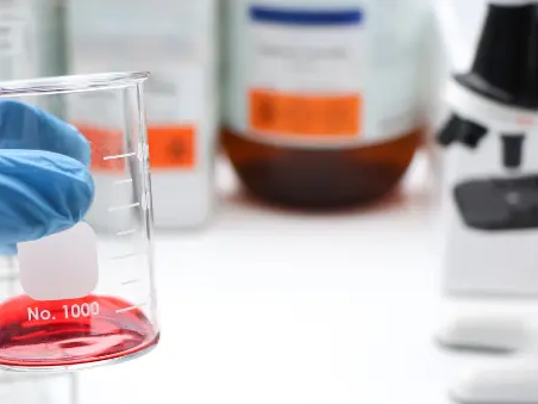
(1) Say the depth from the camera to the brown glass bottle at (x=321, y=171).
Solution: The brown glass bottle at (x=321, y=171) sits about 1.174 metres away.
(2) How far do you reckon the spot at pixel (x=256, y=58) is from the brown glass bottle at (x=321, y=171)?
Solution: Close to 0.088 metres.
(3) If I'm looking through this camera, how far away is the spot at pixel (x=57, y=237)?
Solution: Somewhere near 0.750 metres.
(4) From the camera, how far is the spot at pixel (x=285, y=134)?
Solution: That's 1.153 metres.
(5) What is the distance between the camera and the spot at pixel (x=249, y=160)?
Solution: The spot at pixel (x=249, y=160) sits about 1.208 metres away.
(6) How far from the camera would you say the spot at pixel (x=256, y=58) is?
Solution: I'd estimate 1.151 metres.
